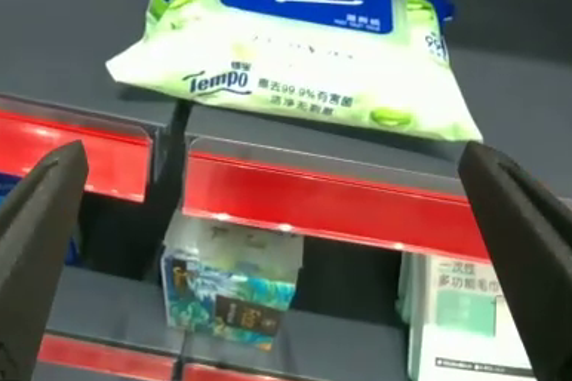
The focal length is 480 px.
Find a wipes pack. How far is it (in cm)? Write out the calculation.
Pixel: (303, 42)
Opposite edges: (145, 18), (450, 64)
Size in pixels = sqrt((450 - 145)**2 + (64 - 18)**2) = 308 px
Actual size ~ 17.9 cm
Distance = focal length * actual size / size in pixels = 480 * 17.9 / 308 = 27.9 cm
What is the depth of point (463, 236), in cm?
27.6
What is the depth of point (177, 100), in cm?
29.1
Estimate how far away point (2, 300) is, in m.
0.078
